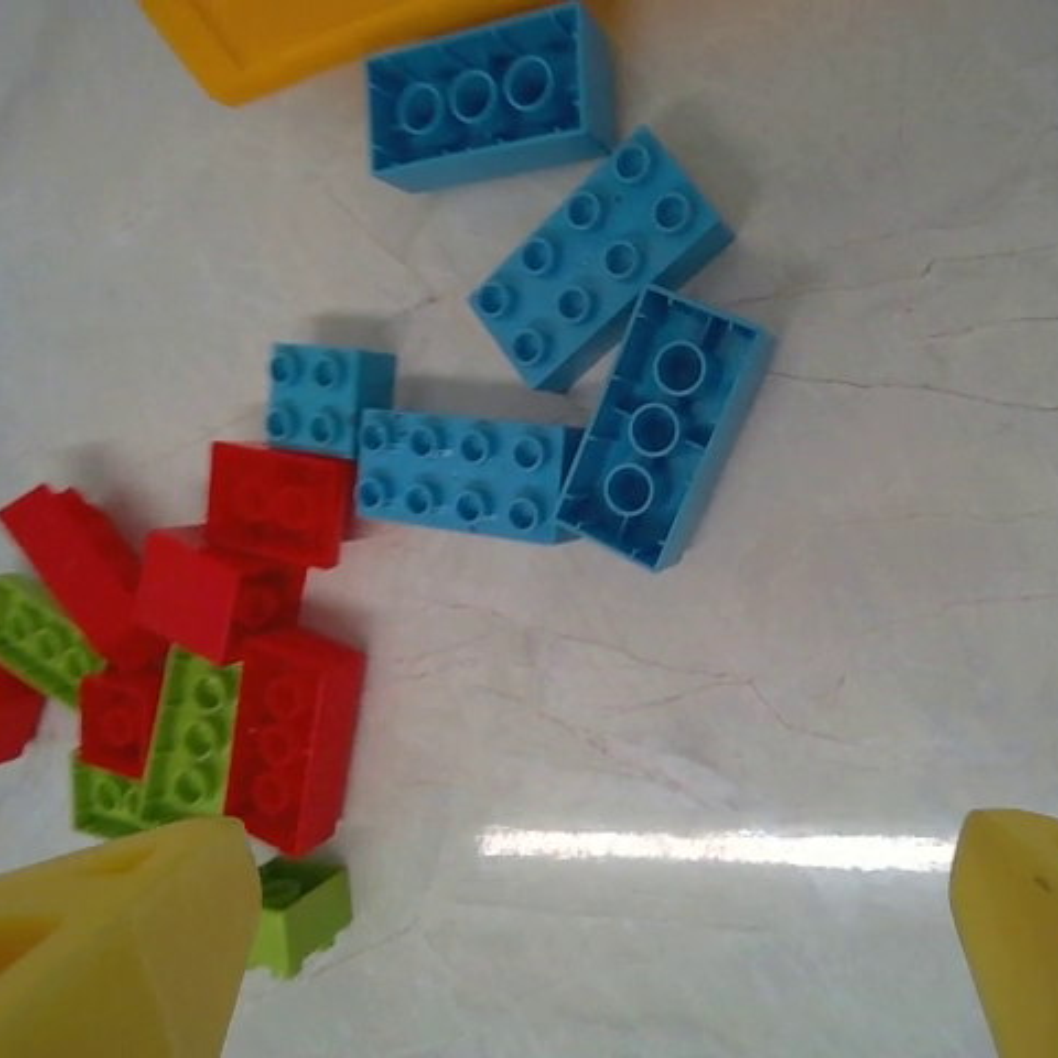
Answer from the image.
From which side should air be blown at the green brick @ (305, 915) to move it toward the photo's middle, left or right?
Left
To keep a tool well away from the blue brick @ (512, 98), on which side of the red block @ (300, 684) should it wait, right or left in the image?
Left
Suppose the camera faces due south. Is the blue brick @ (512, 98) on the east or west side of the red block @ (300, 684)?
West
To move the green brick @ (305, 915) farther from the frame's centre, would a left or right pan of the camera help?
Right
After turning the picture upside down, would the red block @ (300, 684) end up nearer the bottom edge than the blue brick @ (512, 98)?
No
